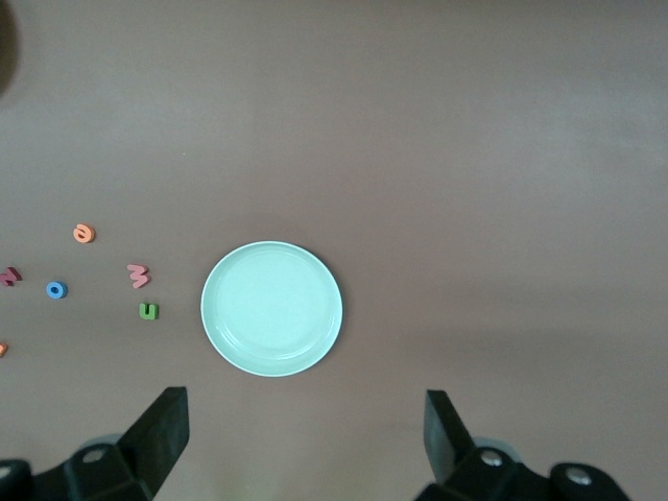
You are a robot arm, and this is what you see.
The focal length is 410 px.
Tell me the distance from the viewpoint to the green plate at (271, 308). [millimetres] 587mm
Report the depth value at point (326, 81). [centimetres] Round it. 54cm
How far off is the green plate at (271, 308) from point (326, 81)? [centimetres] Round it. 32cm
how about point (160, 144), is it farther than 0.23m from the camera yes
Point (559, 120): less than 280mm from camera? no
